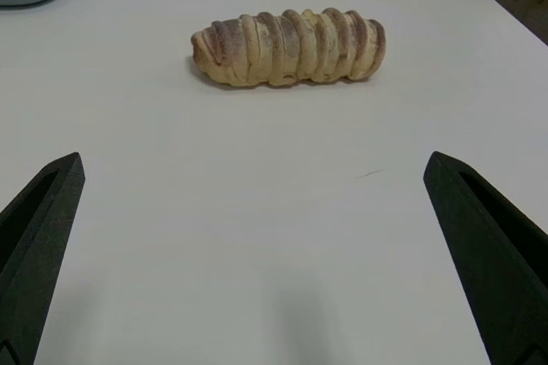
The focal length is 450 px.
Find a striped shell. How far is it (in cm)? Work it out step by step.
Position in the image: (288, 48)
Endpoints: (193, 53), (385, 40)
Size in pixels = √((385 - 193)² + (53 - 40)²) = 192 px
Real size ≈ 14.5 cm
Distance = focal length × real size / size in pixels = 450 × 14.5 / 192 = 34.0 cm
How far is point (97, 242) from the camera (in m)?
0.24
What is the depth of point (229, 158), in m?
0.29
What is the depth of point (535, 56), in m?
0.39
